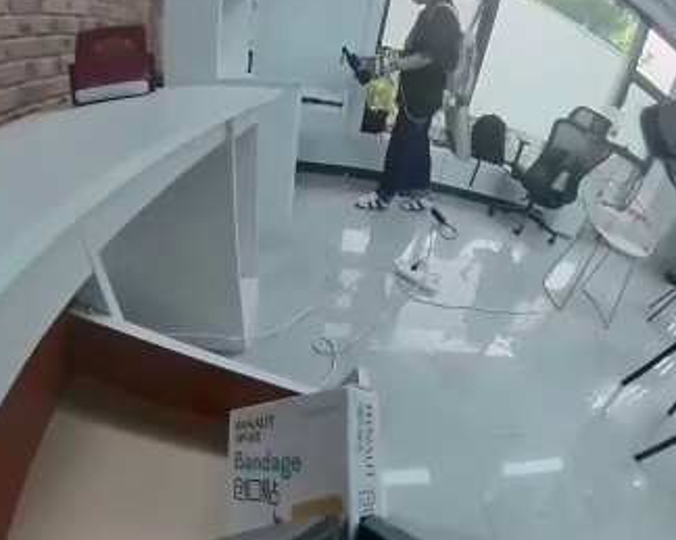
What is the range offset of the spot at pixel 142,491 behind the bandage box at pixel 295,461?
a: 11.1 cm b: 6.1 cm
a

If I'm looking through this camera, how far away is the open drawer at pixel 90,491?
a: 9.4 cm b: 19.2 cm c: 39.3 cm d: 4.6 cm
b

Of the two, the spot at pixel 493,205 and the spot at pixel 345,313, which one is farther back?
a: the spot at pixel 345,313 b: the spot at pixel 493,205
b

Report the depth value at the spot at pixel 84,449.
a: 13.5 cm b: 21.8 cm
b

Checking: how far is the spot at pixel 587,386 from my camera right now?
a: 22.0 cm b: 48.4 cm c: 106.4 cm d: 10.0 cm
c

